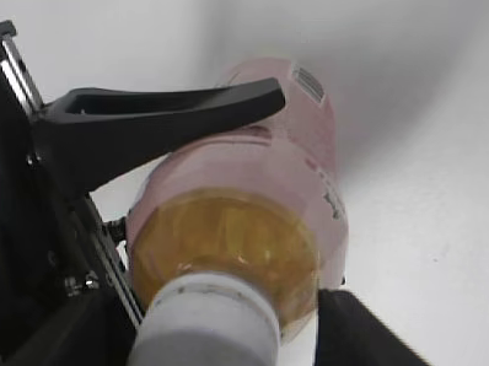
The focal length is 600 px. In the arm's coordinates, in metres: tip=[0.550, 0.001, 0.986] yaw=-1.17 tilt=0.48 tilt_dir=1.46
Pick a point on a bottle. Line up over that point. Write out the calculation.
Bottle: at (243, 214)
Going straight down, the gripper lands at: (209, 335)
Error right in the image ~ -0.001 m
Error up in the image ~ 0.021 m
Image right, in the arm's axes = (cos(yaw), sin(yaw)) = (cos(-1.17), sin(-1.17)) = (0.390, -0.921)
Image up, in the arm's axes = (-sin(yaw), cos(yaw)) = (0.921, 0.390)
Move = error right * image right + error up * image up = -0.001 * (0.390, -0.921) + 0.021 * (0.921, 0.390) = (0.019, 0.009) m
Target = tip + move = (0.550, 0.001) + (0.019, 0.009) = (0.569, 0.010) m
Distance to move = sqrt(0.019**2 + 0.009**2) = 0.021 m
Lined up before the move (within 0.02 m)? 0.021 >= 0.02, so no
